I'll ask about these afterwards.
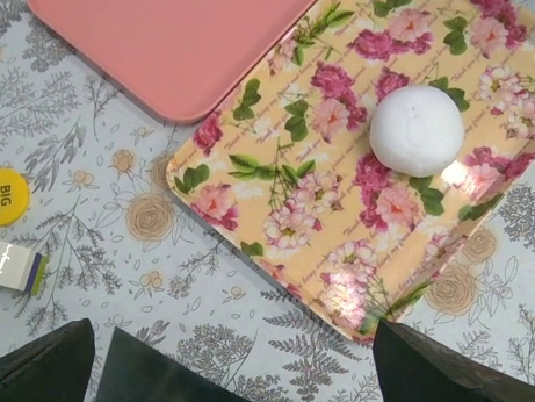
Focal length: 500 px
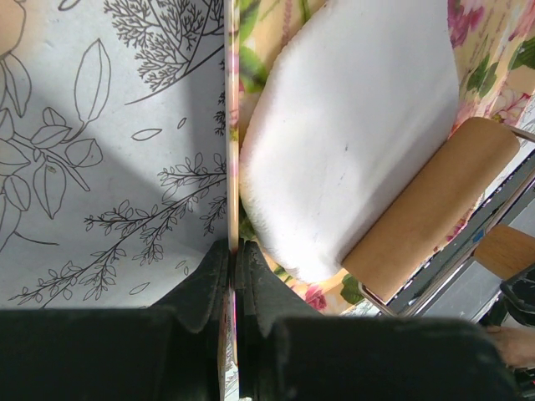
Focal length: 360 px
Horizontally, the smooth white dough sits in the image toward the right.
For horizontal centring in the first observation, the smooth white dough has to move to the left.
